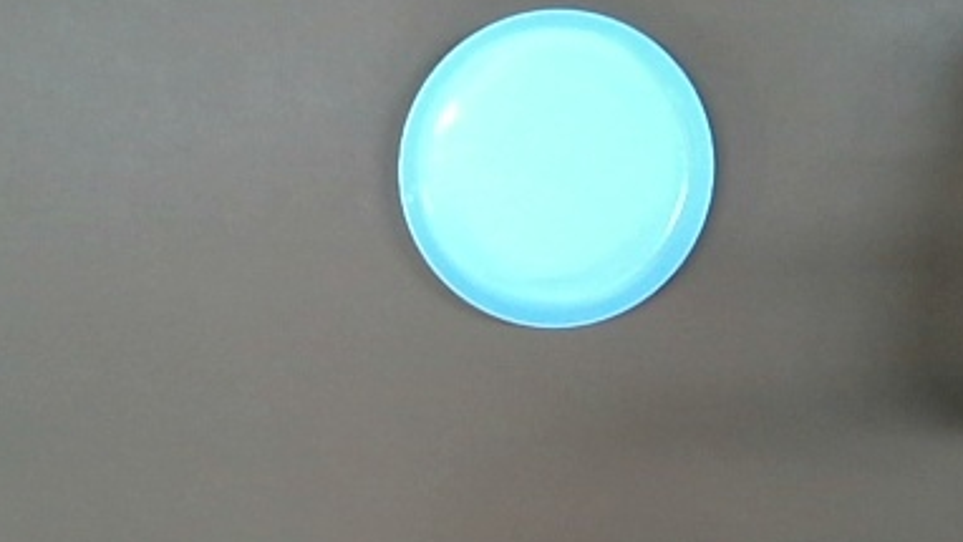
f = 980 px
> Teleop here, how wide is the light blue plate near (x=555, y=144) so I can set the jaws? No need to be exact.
approximately 7in
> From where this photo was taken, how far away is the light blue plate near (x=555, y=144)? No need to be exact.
approximately 23in
